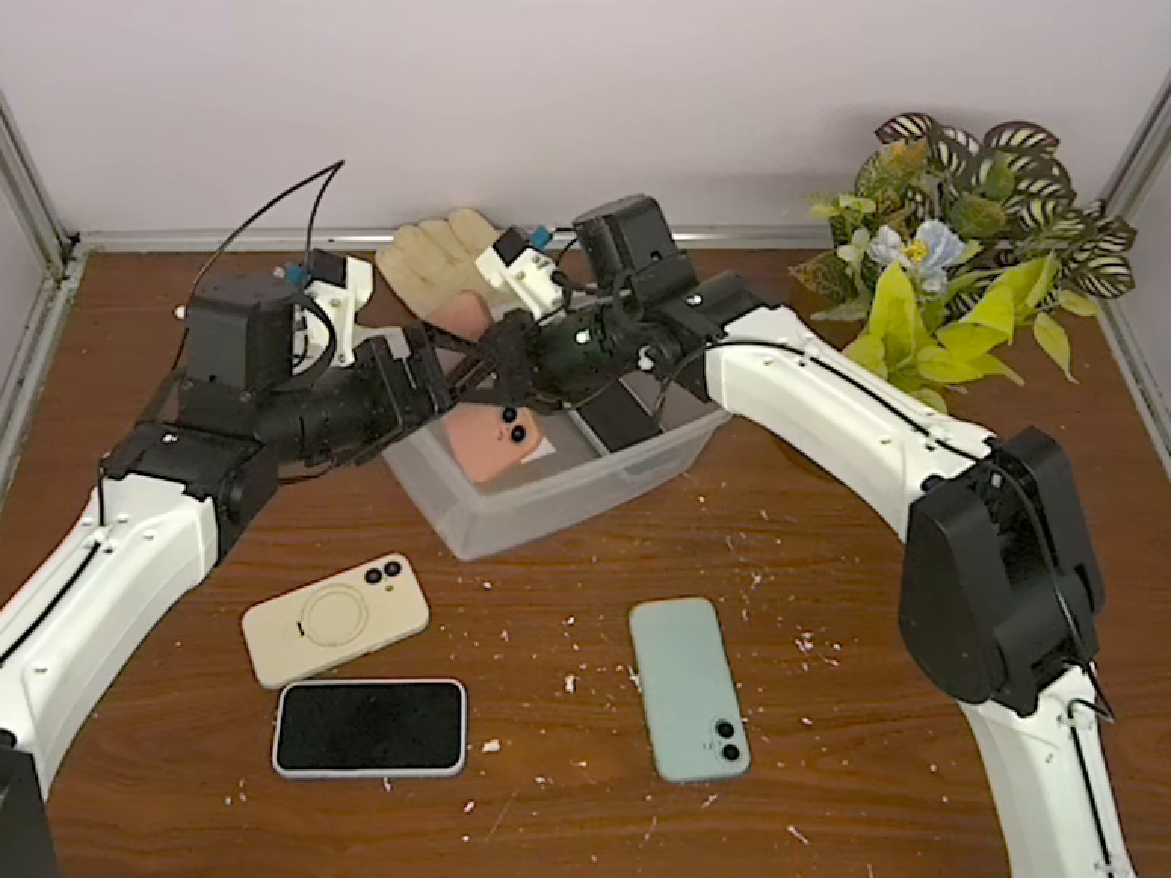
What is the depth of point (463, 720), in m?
0.883
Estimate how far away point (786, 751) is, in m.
0.874
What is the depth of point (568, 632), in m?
0.943
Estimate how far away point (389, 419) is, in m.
0.725
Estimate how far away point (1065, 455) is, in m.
0.577
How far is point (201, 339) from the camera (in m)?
0.649
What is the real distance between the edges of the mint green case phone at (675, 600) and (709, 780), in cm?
14.8
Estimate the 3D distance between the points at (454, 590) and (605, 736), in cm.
18.3
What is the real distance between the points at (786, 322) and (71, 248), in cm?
89.4
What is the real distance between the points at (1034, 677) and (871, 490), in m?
0.134
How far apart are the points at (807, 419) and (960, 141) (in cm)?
44.6
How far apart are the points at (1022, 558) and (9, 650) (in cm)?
51.4
